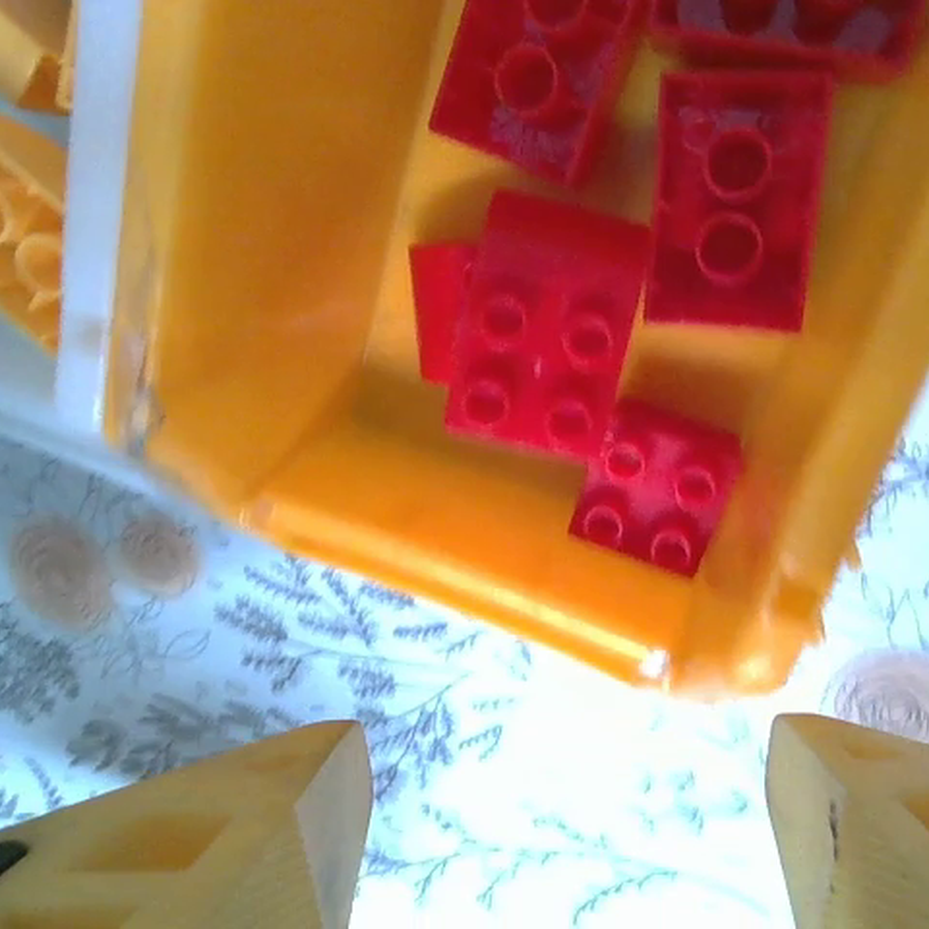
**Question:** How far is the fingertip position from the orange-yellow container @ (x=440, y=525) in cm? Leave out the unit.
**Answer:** 8.8

